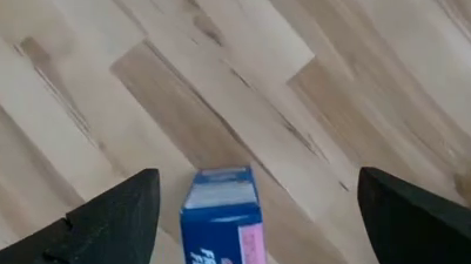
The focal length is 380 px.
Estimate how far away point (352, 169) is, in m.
0.309
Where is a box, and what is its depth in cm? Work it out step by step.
Pixel: (222, 215)
Edges: (185, 254), (263, 246)
Size in pixels = √((263 - 185)² + (254 - 246)²) = 78 px
Real size ≈ 3.9 cm
Depth = focal length · real size / size in pixels = 380 · 3.9 / 78 = 19.0 cm
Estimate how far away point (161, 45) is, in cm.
30.7
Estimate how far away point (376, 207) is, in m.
0.095
